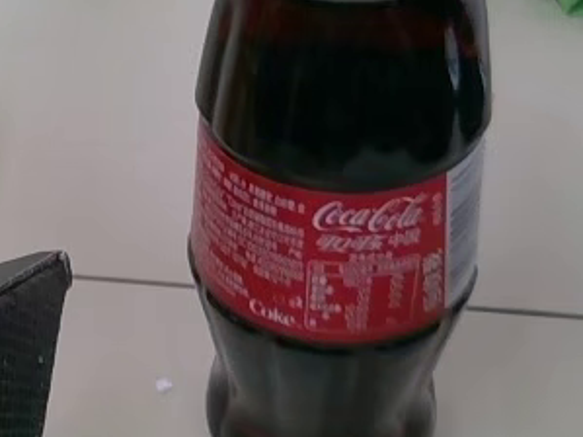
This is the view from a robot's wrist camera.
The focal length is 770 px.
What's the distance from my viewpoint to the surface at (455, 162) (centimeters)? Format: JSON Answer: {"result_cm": 12.8}
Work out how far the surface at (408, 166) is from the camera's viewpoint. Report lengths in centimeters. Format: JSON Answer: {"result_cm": 12.3}
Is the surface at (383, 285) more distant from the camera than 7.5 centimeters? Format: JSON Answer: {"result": true}
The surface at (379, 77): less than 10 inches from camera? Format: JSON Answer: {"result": true}
